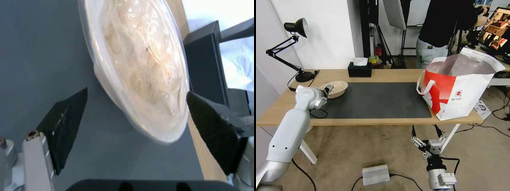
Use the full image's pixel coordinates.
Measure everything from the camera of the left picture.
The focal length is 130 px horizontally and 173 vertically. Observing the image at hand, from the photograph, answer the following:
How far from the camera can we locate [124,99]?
0.113 meters

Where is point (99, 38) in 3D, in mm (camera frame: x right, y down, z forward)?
(-22, -35, 103)

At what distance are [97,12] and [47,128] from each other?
0.249ft

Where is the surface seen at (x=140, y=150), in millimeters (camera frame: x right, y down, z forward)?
(25, 70, 223)

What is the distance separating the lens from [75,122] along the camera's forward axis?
10.3 centimetres

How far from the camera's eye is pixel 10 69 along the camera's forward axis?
0.116 metres

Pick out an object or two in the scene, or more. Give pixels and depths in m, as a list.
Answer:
- bowl (140, 66): 0.204 m

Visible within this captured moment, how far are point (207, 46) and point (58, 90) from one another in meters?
0.368

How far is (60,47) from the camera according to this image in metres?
0.148

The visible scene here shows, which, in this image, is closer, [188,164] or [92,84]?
[92,84]

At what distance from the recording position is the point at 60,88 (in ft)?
0.470

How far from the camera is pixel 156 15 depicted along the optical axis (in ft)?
0.629

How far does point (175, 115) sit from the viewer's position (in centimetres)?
20.2

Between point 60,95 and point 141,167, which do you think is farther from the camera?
point 141,167

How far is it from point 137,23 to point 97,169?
0.160m

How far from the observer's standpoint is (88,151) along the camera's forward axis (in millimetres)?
159

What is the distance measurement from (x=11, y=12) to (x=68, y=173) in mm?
133

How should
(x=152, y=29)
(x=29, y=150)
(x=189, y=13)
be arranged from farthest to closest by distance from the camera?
(x=189, y=13) > (x=152, y=29) > (x=29, y=150)
